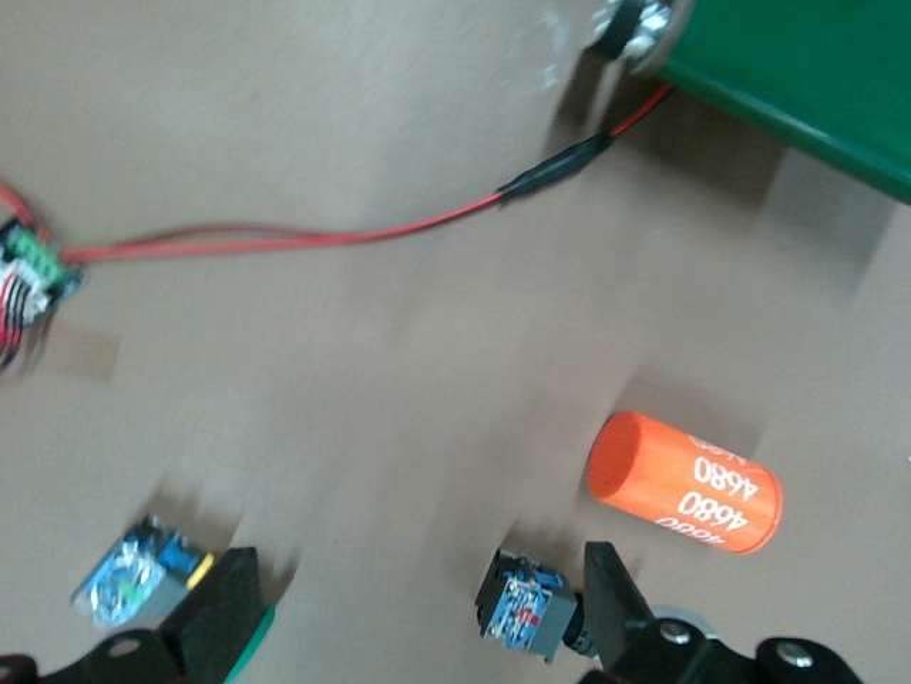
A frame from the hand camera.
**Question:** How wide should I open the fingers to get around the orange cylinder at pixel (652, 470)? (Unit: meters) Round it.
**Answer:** Approximately 0.04 meters

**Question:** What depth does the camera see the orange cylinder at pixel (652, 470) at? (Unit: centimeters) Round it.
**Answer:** Approximately 25 centimeters

